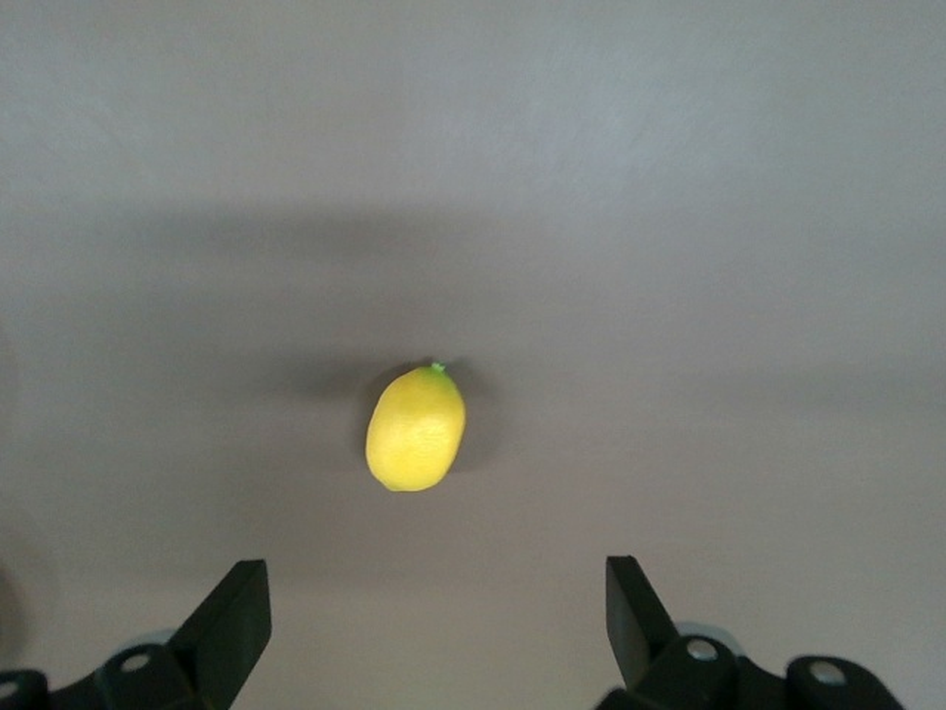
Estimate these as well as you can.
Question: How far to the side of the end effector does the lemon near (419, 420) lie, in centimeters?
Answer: 2.4 cm left.

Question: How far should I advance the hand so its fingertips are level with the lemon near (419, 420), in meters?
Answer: 0.201 m.

